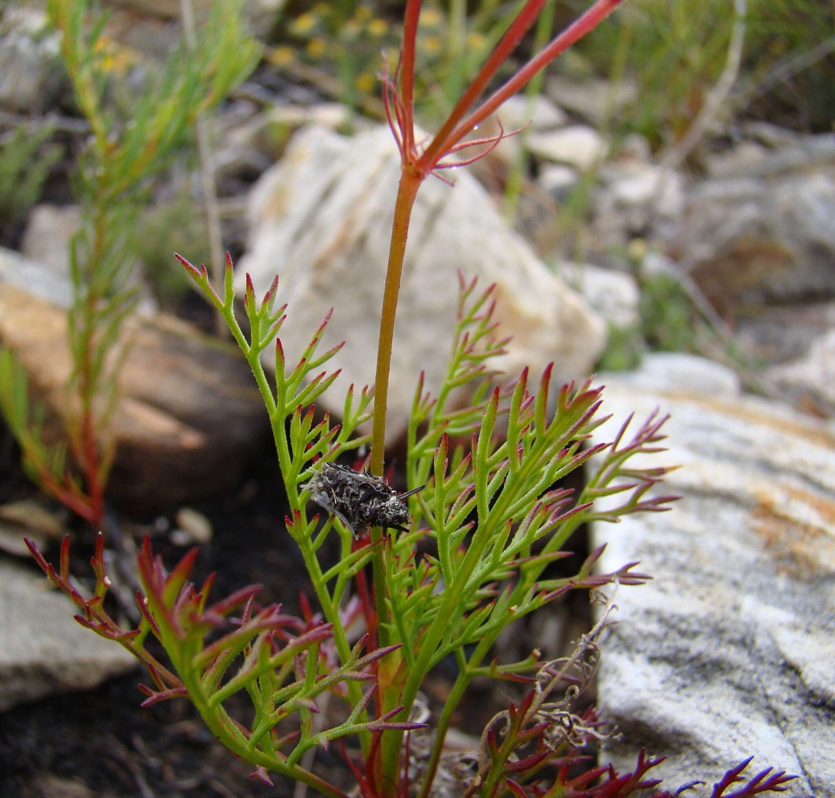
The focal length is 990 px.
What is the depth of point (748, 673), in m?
0.236
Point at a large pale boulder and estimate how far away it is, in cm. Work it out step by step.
Location: (351, 260)
Endpoints: (250, 200), (596, 356)
Span in the image = sqrt((596 - 250)^2 + (356 - 200)^2) = 380 px
Physical span ≈ 13.9 cm
Depth = focal length * physical span / span in the image = 990 * 13.9 / 380 = 36.2 cm
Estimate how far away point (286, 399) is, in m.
0.204
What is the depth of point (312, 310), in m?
0.348
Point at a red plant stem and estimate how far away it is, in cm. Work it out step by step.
Location: (384, 367)
Endpoints: (381, 644), (404, 167)
Span in the image = sqrt((404 - 381)^2 + (644 - 167)^2) = 478 px
Physical span ≈ 9.6 cm
Depth = focal length * physical span / span in the image = 990 * 9.6 / 478 = 19.9 cm
